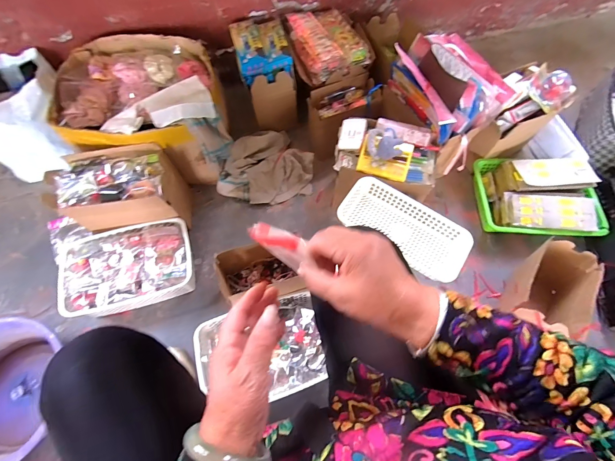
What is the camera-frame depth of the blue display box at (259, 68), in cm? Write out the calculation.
Opposite edges: (251, 19), (278, 131)
Physical size parallel to the image plane ≈ 34.7 cm
Size in the image = √((278 − 251)² + (131 − 19)²) = 115 px
Focal length ≈ 310 px
Depth = focal length × physical size / size in the image = 310 × 34.7 / 115 = 93.5 cm
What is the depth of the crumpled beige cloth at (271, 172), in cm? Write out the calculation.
Opposite edges: (219, 176), (313, 176)
Physical size parallel to the image plane ≈ 28.0 cm
Size in the image = 313 − 219 = 94 px
Depth = focal length × physical size / size in the image = 310 × 28.0 / 94 = 92.3 cm
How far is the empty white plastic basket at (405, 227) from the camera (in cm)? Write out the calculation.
Opposite edges: (346, 195), (464, 263)
Physical size parallel to the image plane ≈ 29.6 cm
Size in the image = √((464 − 346)² + (263 − 195)²) = 136 px
Depth = focal length × physical size / size in the image = 310 × 29.6 / 136 = 67.5 cm
